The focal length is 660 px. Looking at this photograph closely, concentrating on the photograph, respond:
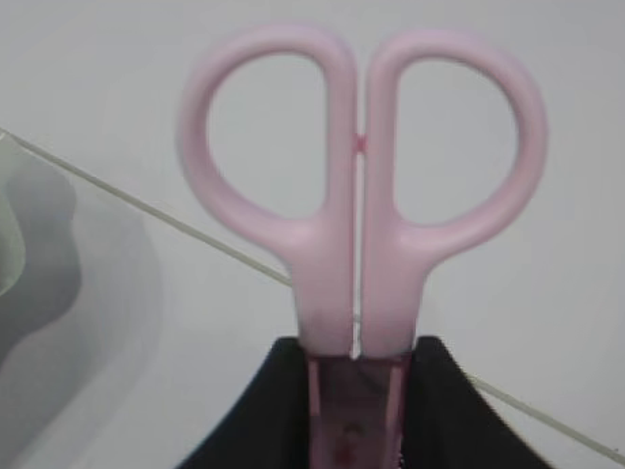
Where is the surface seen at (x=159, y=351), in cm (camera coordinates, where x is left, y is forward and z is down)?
(6.7, 30.4, 5.2)

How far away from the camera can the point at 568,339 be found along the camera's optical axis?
323mm

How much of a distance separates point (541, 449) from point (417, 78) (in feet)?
0.927

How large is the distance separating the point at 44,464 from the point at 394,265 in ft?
0.700

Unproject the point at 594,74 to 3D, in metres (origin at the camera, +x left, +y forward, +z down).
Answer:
(-0.217, 0.499, -0.124)

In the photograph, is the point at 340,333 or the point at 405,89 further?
the point at 405,89

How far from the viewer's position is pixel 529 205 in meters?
0.389

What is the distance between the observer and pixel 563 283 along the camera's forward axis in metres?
0.348

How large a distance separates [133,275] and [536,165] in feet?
0.871

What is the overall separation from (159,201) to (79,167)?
53 mm

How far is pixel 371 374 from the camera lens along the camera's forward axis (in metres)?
0.113

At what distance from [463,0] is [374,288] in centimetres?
52.2

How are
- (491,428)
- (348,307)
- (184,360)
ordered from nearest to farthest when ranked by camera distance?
(491,428)
(348,307)
(184,360)

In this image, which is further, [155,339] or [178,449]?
[155,339]

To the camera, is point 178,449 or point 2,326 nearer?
point 178,449

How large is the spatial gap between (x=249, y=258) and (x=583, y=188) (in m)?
0.213

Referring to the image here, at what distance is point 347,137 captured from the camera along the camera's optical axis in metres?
0.098

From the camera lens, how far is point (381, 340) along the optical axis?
0.367 feet

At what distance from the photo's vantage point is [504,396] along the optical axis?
299 mm

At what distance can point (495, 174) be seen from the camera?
1.336 feet

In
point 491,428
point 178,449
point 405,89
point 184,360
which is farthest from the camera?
point 405,89

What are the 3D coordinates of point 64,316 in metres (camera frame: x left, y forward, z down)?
(0.112, 0.315, 0.037)

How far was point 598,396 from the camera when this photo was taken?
0.301m
